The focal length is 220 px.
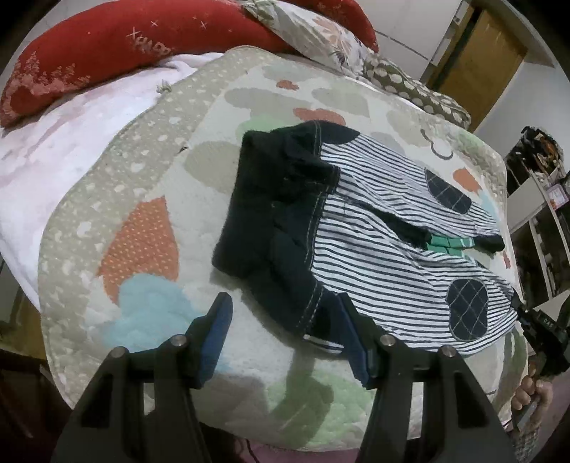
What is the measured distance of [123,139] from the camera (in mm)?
201

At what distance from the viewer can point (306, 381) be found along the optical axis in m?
0.138

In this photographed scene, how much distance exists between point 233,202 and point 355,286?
0.125 m

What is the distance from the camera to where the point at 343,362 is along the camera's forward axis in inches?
5.93

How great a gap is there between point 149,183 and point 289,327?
187 mm

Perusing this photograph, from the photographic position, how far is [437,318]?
177 mm

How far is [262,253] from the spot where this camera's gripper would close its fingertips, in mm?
38

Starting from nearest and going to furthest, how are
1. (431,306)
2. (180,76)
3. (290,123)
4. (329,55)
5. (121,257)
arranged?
(121,257) < (431,306) < (290,123) < (180,76) < (329,55)

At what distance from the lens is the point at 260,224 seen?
166 mm

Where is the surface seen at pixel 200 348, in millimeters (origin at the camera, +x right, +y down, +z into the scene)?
(-30, 39, 68)

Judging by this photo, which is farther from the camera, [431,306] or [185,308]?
[431,306]

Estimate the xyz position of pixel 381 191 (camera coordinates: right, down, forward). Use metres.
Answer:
(0.105, -0.051, 0.214)

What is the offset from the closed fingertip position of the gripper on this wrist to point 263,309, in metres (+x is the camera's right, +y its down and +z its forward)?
(-0.014, 0.018, 0.027)

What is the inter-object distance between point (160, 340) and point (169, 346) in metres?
0.085

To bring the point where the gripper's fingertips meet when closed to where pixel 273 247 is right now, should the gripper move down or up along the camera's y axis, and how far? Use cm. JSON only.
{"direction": "up", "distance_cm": 2.9}

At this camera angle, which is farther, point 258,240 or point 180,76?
point 180,76

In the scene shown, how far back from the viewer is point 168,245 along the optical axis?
0.528 ft

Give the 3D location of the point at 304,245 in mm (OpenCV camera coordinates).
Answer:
(16, 5, 165)

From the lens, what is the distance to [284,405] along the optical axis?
0.415 feet

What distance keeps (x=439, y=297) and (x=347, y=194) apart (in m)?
0.150

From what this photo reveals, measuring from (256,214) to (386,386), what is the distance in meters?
0.147

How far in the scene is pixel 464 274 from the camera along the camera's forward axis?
0.211 meters

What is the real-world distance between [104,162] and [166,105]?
139 mm

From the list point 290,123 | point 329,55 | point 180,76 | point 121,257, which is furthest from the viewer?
point 329,55

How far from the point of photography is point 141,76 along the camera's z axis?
1.088ft

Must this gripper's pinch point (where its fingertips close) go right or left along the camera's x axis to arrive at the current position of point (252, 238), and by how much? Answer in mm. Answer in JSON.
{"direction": "left", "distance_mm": 22}

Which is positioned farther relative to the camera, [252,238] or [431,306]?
[431,306]
